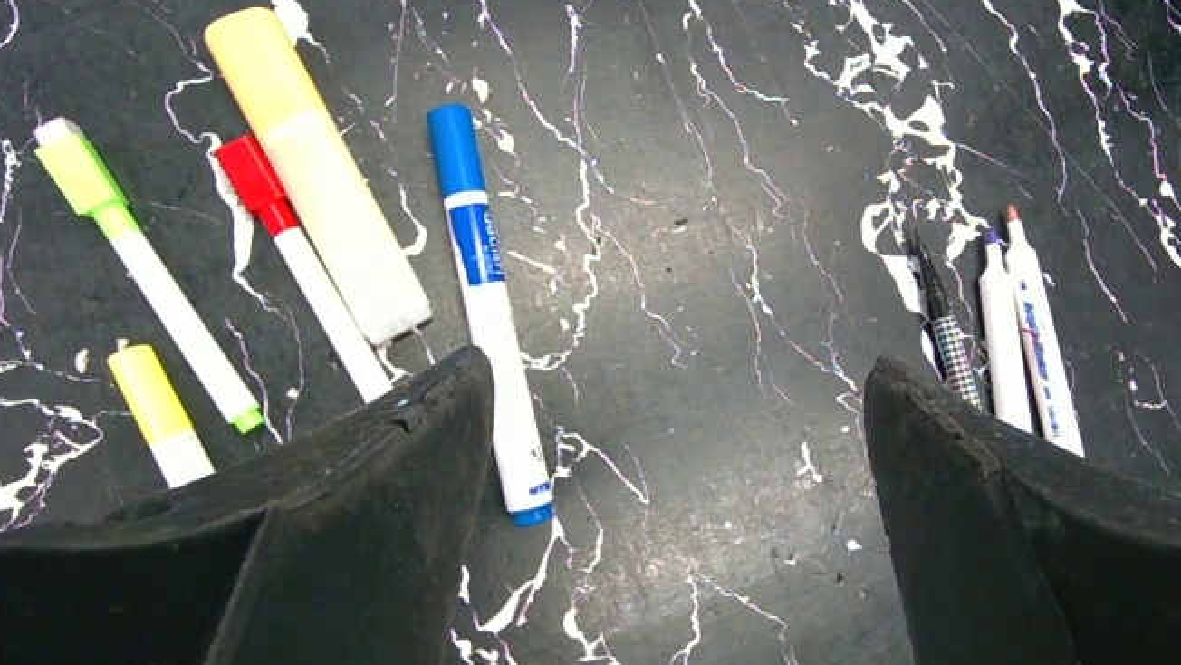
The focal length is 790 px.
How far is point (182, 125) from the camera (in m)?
0.259
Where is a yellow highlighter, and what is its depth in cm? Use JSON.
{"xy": [134, 366], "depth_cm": 23.7}
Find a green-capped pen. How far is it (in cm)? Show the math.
Location: (66, 151)
Edges: (46, 124), (250, 430)
Span in the image = √((250 − 46)² + (430 − 124)²) = 368 px
True span ≈ 11.3 cm
Depth = focal length × true span / span in the image = 790 × 11.3 / 368 = 24.3 cm
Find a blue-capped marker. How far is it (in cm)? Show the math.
Location: (450, 122)
Edges: (448, 105), (534, 524)
Span in the image = √((534 − 448)² + (524 − 105)²) = 428 px
True span ≈ 14.3 cm
Depth = focal length × true span / span in the image = 790 × 14.3 / 428 = 26.4 cm
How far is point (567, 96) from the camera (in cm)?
29.4
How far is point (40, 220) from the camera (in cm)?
24.5
